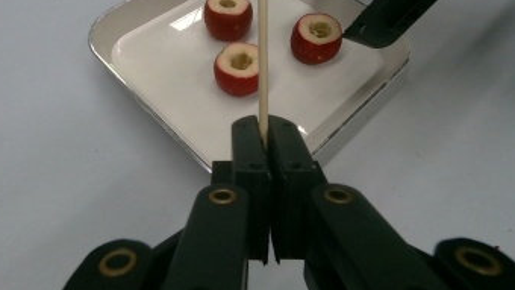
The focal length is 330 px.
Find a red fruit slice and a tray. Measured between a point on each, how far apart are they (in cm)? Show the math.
Red fruit slice: pixel (317, 32), depth: about 19.5 cm
Tray: pixel (152, 44), depth: about 21.0 cm
Offset in the image plane: about 10.1 cm
Depth offset = 21.0 - 19.5 = 1.5 cm
Straight-line distance = sqrt(offset in the image plane^2 + depth offset^2) = sqrt(10.1^2 + 1.5^2) = 10.2 cm
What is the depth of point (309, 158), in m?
0.079
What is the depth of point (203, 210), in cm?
6.6
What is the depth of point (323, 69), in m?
0.202
